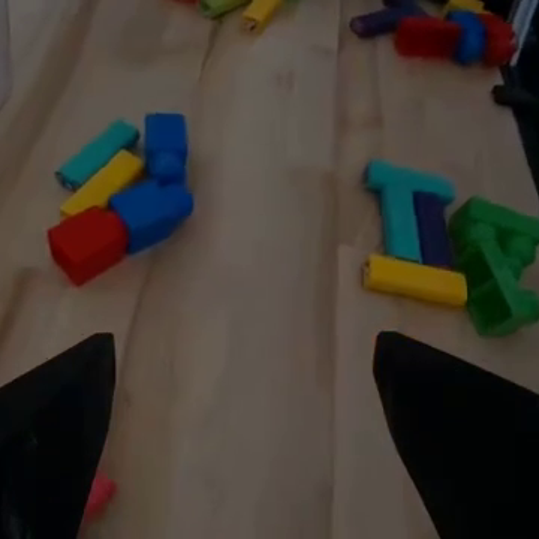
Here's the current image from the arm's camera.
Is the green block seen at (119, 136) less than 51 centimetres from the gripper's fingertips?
Yes.
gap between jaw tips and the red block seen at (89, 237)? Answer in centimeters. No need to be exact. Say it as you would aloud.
Twenty-three centimetres.
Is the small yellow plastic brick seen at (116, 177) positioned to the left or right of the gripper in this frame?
Left.
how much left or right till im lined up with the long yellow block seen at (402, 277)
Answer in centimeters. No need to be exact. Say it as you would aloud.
Thirteen centimetres right.
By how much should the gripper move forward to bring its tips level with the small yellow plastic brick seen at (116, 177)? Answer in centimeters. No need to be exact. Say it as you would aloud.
Twenty-seven centimetres.
